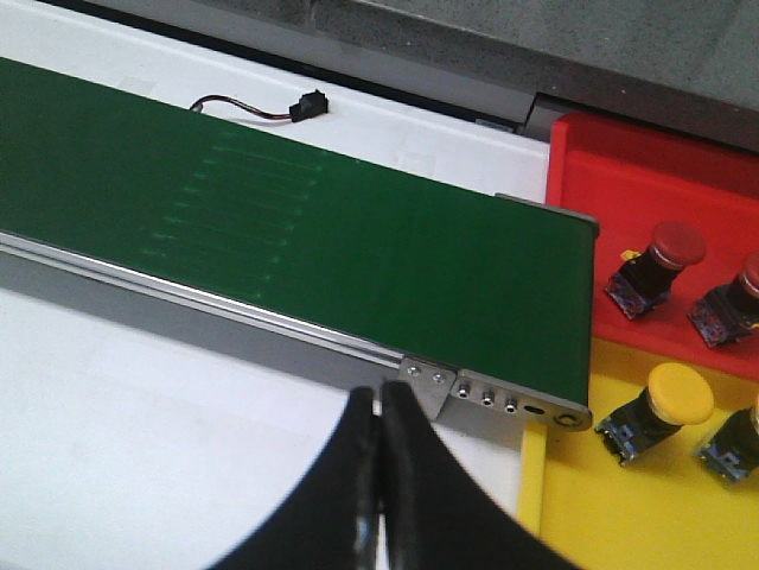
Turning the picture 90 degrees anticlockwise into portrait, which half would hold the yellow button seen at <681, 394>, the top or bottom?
top
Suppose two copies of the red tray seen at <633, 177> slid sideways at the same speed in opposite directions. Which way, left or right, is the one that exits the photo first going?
right
